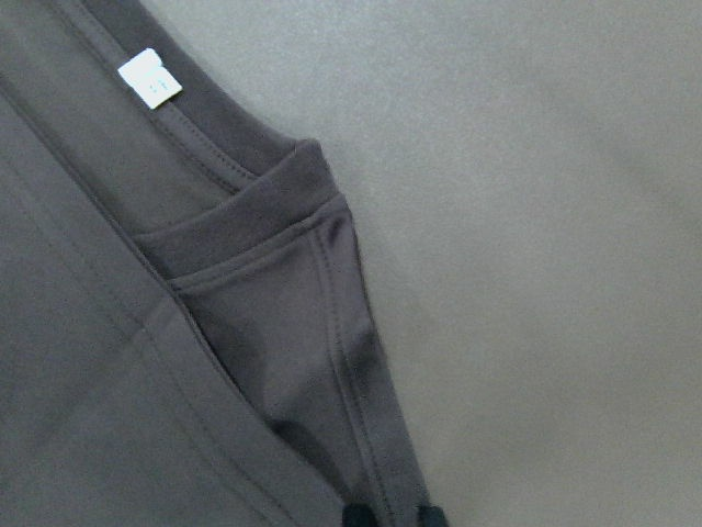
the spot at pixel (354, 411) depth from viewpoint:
0.153 m.
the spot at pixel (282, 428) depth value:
0.155 m.
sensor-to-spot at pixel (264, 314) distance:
0.160 m.
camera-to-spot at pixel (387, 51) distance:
0.159 m.
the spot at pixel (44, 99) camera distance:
0.171 m.
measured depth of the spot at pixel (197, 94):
0.165 m.
